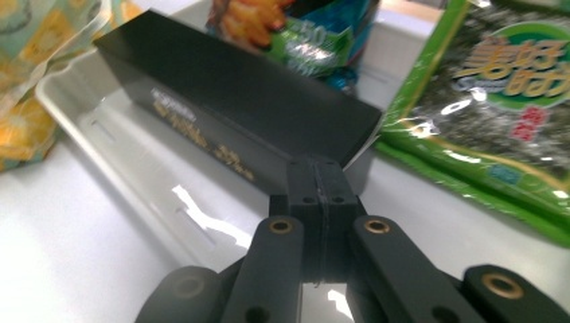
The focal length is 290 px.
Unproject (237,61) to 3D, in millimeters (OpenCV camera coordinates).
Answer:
(-27, -57, 168)

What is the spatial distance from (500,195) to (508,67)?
0.069 m

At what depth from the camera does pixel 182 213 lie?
170 millimetres

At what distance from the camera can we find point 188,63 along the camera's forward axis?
0.173 meters

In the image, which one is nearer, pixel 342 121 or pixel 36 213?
pixel 342 121

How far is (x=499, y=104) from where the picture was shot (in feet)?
0.512

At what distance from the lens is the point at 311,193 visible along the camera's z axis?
82 millimetres

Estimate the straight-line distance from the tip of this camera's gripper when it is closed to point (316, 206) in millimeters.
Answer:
35

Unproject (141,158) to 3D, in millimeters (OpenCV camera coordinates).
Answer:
(-97, -2, 198)

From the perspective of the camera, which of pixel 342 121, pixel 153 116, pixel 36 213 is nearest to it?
pixel 342 121

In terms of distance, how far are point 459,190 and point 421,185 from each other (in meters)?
0.019

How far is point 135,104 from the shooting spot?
231 mm

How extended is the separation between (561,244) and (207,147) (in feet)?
0.631

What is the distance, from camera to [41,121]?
0.647ft

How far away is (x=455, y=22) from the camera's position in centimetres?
17.0

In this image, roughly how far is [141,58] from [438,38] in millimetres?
181

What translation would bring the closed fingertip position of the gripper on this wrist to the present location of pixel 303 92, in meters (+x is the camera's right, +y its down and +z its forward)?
(0.000, -0.038, 0.022)

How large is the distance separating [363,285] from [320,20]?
15.2cm

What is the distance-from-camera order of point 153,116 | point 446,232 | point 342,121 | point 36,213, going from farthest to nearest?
point 153,116 > point 36,213 > point 446,232 > point 342,121

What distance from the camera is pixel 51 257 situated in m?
0.162

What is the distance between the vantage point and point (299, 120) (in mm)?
118

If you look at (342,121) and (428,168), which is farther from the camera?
(428,168)

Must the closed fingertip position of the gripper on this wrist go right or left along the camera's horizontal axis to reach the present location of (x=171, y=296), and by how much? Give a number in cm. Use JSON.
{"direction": "left", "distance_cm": 2.9}

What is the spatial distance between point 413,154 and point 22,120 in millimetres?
250

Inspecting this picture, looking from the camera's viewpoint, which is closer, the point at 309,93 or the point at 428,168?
the point at 309,93

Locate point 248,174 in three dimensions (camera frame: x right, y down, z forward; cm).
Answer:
(-2.1, 0.8, 16.9)

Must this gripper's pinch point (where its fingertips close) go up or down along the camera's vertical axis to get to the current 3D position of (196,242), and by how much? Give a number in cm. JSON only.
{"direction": "down", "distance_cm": 3.8}
